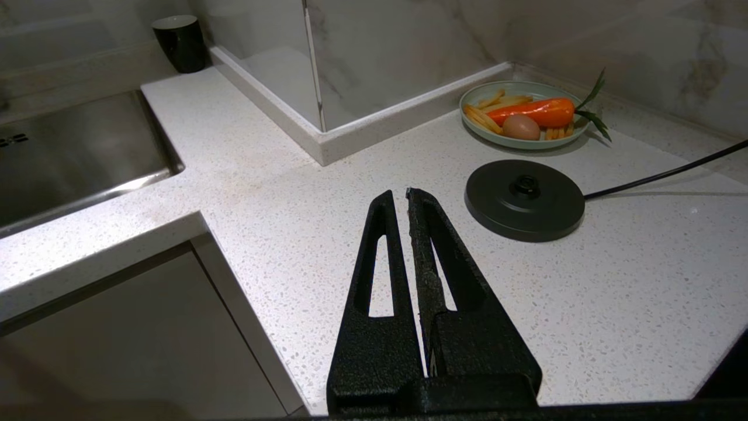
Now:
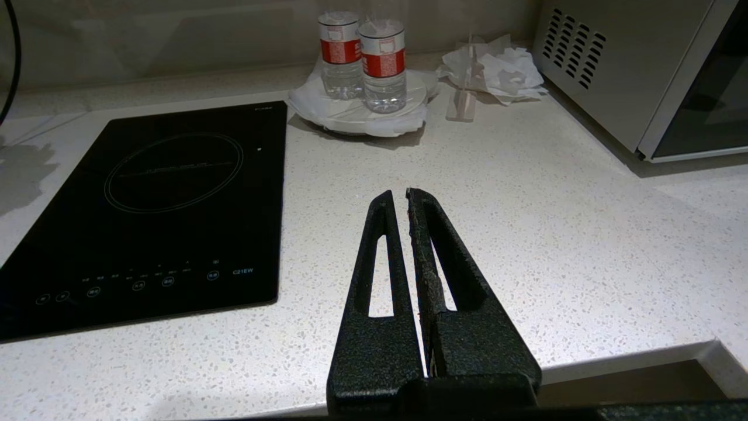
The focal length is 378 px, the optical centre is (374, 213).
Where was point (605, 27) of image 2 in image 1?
out of view
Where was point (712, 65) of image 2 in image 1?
out of view
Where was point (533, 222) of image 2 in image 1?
[708, 234]
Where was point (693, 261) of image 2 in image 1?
out of view
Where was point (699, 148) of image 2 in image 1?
out of view
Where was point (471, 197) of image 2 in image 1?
[633, 201]
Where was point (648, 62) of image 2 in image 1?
out of view
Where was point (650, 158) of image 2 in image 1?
out of view
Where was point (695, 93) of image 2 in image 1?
out of view
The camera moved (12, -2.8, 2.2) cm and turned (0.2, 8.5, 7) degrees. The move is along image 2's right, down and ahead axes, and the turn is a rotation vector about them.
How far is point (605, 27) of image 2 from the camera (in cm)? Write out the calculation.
Same point in image 1: out of view, so can't triangulate
Depth by eye ≈ 51.0 cm
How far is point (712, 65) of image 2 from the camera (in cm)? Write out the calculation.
Same point in image 1: out of view, so can't triangulate
Depth by eye ≈ 39.5 cm
